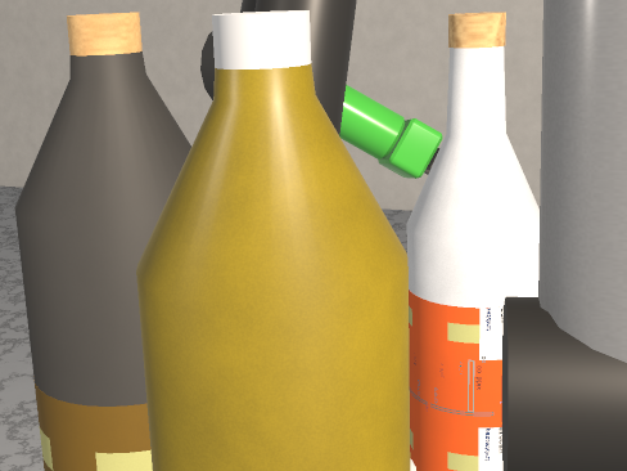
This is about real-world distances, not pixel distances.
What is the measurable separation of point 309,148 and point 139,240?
0.115m

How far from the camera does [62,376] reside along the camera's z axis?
14.89 inches

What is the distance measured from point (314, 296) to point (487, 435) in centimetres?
28.3

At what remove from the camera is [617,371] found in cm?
30.7

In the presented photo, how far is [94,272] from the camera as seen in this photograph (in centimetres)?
36.1

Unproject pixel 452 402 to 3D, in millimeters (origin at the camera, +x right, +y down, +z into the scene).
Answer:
(76, 91, 509)

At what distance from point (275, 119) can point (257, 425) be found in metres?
0.089

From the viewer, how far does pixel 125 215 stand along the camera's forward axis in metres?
0.357

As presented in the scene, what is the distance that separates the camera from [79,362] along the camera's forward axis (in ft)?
1.222

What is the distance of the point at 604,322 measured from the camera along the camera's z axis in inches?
12.12

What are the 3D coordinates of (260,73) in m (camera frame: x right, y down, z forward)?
(-0.016, -0.048, 0.269)

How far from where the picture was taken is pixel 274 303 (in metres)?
0.258

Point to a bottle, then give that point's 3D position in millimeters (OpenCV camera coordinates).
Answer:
(468, 286), at (81, 27, 489)

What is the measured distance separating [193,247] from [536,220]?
0.277 m

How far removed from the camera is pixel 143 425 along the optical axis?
0.379 m
